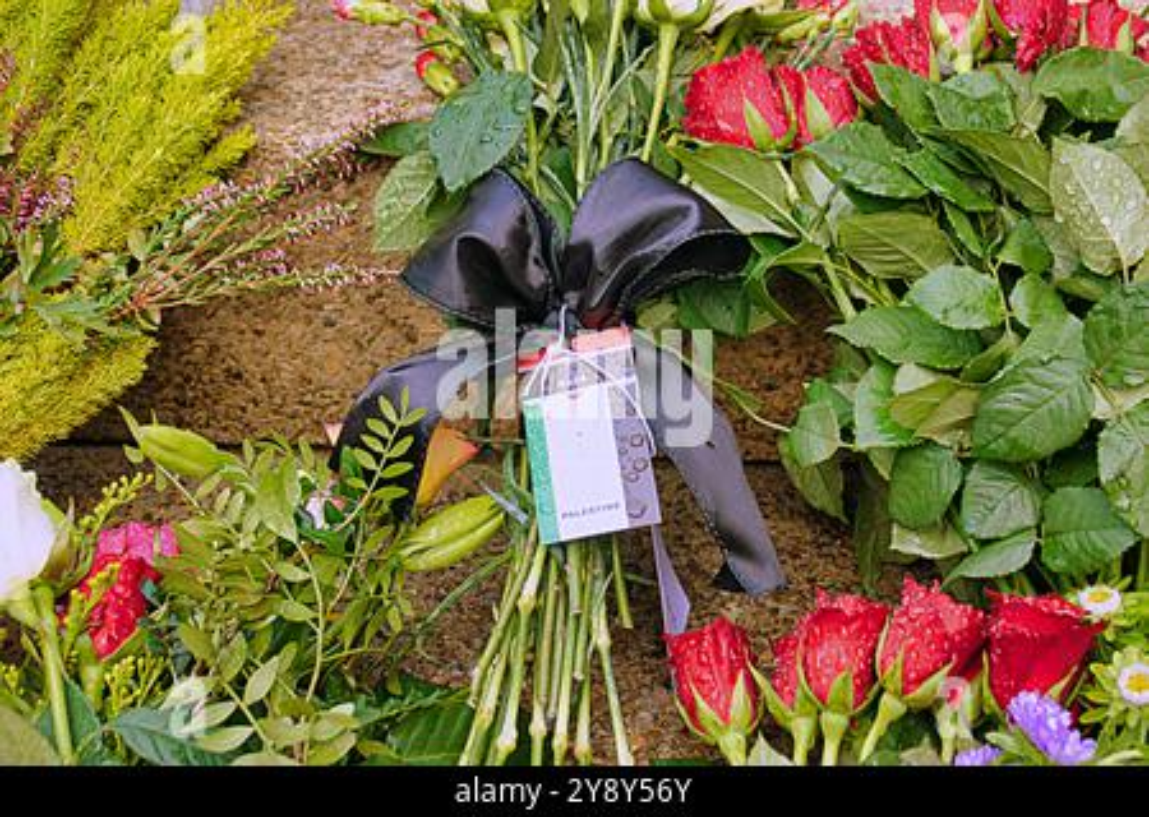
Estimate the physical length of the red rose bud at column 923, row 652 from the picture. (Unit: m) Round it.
about 0.08 m
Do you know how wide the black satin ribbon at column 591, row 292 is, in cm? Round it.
about 19 cm
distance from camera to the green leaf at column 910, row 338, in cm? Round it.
about 106 cm
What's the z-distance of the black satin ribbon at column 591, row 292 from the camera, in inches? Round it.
about 43 in
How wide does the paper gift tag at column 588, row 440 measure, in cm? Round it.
about 6 cm
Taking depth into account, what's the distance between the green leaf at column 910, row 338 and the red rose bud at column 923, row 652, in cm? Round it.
about 16 cm
